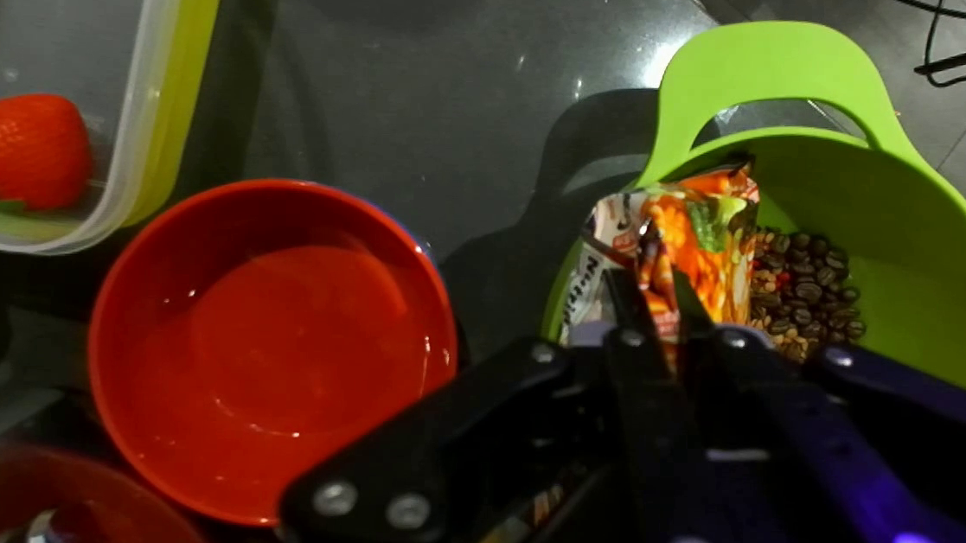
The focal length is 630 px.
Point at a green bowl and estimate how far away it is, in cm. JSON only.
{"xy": [852, 188], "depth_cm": 26.8}
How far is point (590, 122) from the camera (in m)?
0.309
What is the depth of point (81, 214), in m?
0.270
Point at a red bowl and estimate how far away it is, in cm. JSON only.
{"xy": [271, 328], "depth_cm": 29.4}
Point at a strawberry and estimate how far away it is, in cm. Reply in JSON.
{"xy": [37, 162], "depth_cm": 25.0}
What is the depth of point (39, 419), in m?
0.237
